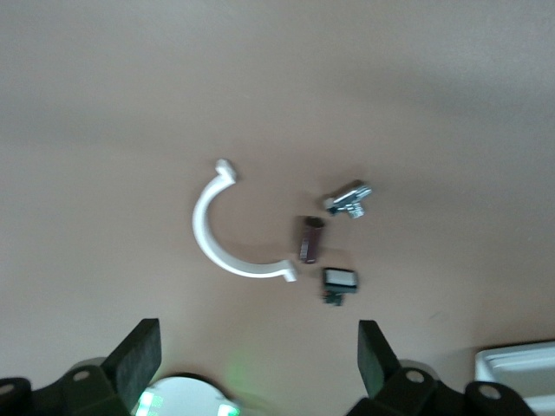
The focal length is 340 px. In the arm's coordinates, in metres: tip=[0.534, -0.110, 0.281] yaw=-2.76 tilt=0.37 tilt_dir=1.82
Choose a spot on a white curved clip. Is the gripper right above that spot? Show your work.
White curved clip: at (284, 268)
Where the gripper would land: (282, 158)
Error right in the image: about 0.000 m
Error up in the image: about -0.159 m
Image right, in the arm's axes = (cos(yaw), sin(yaw)) = (cos(-2.76), sin(-2.76)) = (-0.928, -0.372)
Image up, in the arm's axes = (-sin(yaw), cos(yaw)) = (0.372, -0.928)
Move = error right * image right + error up * image up = 0.000 * (-0.928, -0.372) + (-0.159) * (0.372, -0.928) = (-0.059, 0.148) m
New position = tip + move = (0.534, -0.110) + (-0.059, 0.148) = (0.475, 0.038) m
Distance to move = sqrt((-0.059)^2 + 0.148^2) = 0.159 m
Lined up (within 0.02 m)? 0.159 >= 0.02, so no
